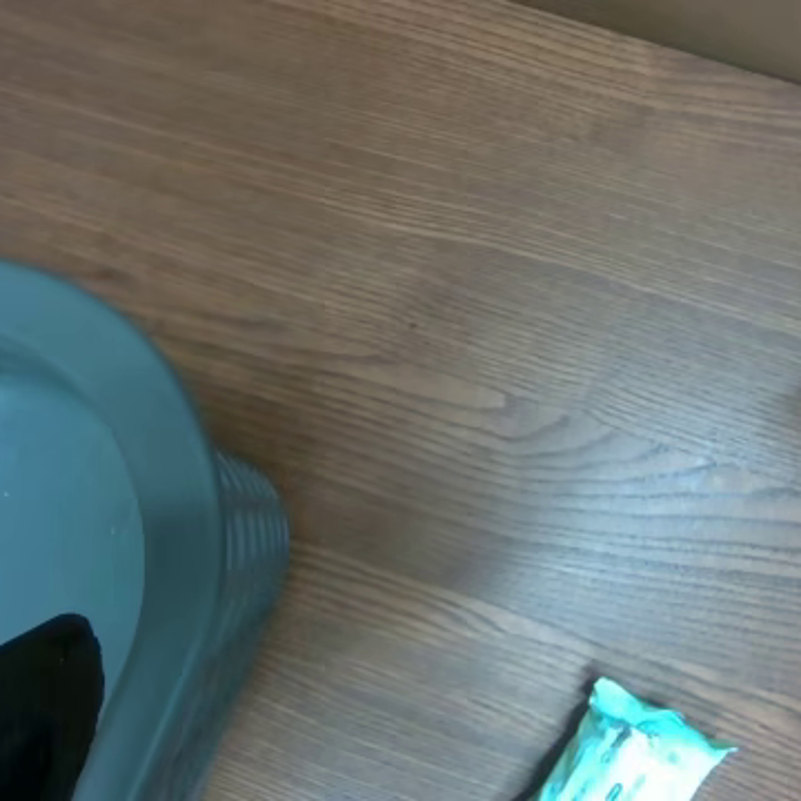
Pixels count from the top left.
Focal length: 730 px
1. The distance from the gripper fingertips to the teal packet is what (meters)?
0.341 m
